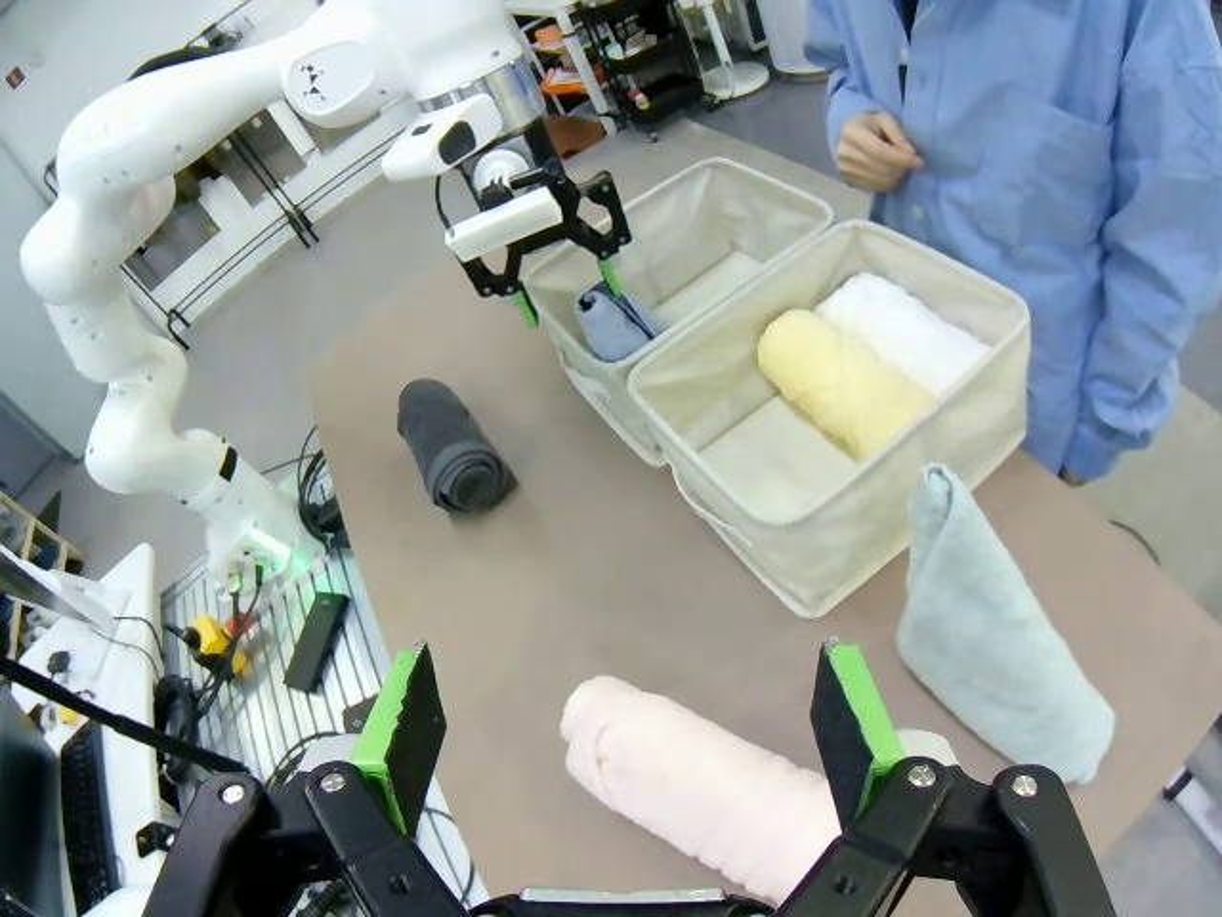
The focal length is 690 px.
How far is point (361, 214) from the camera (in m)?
3.702
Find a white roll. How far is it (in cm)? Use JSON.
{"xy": [875, 310], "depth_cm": 59.4}
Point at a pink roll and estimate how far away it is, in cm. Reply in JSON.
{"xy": [718, 797], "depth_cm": 41.7}
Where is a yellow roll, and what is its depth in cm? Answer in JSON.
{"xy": [860, 400], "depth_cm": 55.2}
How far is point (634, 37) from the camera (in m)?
2.807
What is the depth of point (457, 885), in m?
0.646
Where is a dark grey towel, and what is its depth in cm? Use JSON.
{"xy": [464, 472], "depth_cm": 69.0}
